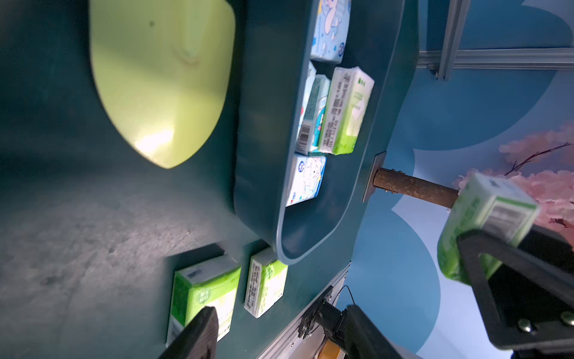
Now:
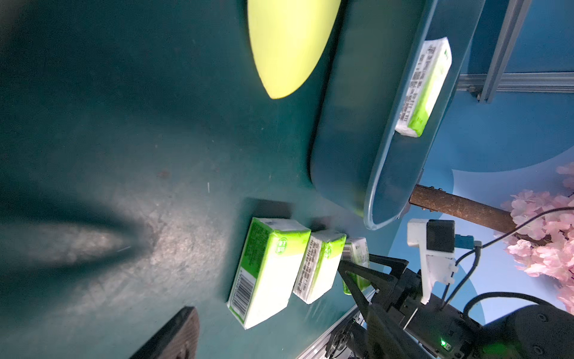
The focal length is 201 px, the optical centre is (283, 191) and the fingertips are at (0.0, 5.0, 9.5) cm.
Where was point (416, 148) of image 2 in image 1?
[349, 163]
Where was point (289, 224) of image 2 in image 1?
[217, 267]
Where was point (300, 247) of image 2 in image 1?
[228, 286]
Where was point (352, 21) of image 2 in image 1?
[249, 73]
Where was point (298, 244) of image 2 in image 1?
[225, 285]
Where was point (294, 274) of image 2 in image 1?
[229, 307]
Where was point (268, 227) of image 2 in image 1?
[187, 282]
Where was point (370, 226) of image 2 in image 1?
[288, 261]
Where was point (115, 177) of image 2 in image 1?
out of view
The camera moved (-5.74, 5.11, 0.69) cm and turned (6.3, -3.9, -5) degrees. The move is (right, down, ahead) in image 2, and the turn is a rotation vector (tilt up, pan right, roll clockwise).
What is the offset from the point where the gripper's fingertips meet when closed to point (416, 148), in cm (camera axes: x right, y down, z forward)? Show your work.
Same point in image 1: (349, 163)
Lens distortion: small
Without the rotation = (349, 163) rotated by (-6.3, 3.9, 5) degrees = (365, 191)
Parallax in x = 365 - 416 = -51 px
Pixels from centre = 365 - 283 = 82 px
Depth = (focal length * move right - pixels from centre * move ahead) / parallax = (201 * (-5.74) - 82 * 0.69) / (-51) = (-1153.74 - 56.58) / (-51) = -1210.32 / (-51) = 23.7 cm
Right of the camera: about 15.8 cm
Down from the camera: about -4.7 cm
Offset = (right, down, depth) - fingertips = (15.8, -4.7, 23.7) - (0.0, 5.0, 9.5) = (15.8, -9.7, 14.2) cm
Between the fingers? no
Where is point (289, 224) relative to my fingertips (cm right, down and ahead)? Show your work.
Same point in image 1: (217, 267)
Lens distortion: small
Without the rotation = (217, 267) rotated by (-6.3, 3.9, 5) degrees = (222, 286)
Parallax in x = 222 - 289 = -67 px
Pixels from centre = 222 - 283 = -61 px
Depth = (focal length * move right - pixels from centre * move ahead) / parallax = (201 * (-5.74) - (-61) * 0.69) / (-67) = (-1153.74 - (-42.09)) / (-67) = -1111.65 / (-67) = 16.6 cm
Right of the camera: about 0.6 cm
Down from the camera: about 2.6 cm
Offset = (right, down, depth) - fingertips = (0.6, 2.6, 16.6) - (0.0, 5.0, 9.5) = (0.6, -2.4, 7.1) cm
Between the fingers? no
